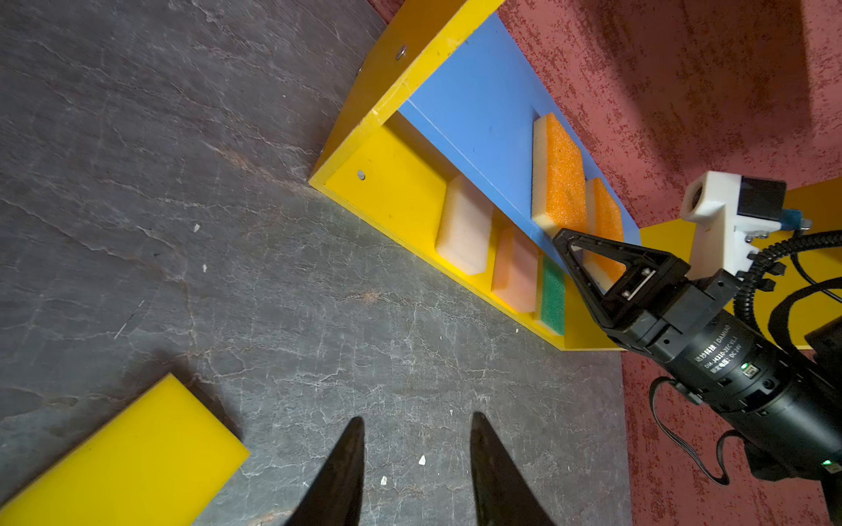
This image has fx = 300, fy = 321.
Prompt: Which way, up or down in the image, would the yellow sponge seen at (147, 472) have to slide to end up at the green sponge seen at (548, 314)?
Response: up

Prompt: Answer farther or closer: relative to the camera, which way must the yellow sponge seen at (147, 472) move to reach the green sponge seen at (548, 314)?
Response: farther

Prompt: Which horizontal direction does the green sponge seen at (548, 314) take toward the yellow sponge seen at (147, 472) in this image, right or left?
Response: left

